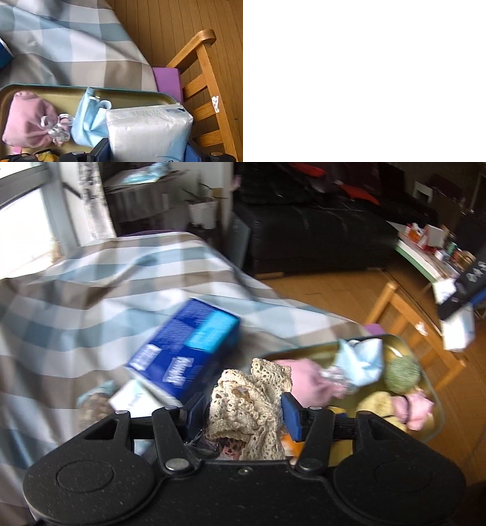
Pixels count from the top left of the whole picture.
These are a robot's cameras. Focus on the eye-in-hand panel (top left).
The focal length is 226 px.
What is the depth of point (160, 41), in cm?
86.5
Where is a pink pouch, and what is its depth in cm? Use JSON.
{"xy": [28, 122], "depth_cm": 27.4}
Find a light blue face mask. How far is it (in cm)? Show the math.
Location: (89, 125)
Edges: (86, 146), (97, 96)
Apparent size = sqrt((97 - 86)**2 + (146 - 96)**2) = 51 px
True size ~ 6.9 cm
Distance = focal length * true size / apparent size = 226 * 6.9 / 51 = 30.6 cm
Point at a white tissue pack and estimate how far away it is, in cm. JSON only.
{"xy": [149, 150], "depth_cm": 12.3}
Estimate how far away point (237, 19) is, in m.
0.979
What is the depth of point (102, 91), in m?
0.334
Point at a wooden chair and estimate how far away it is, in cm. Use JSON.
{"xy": [206, 86], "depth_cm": 35.5}
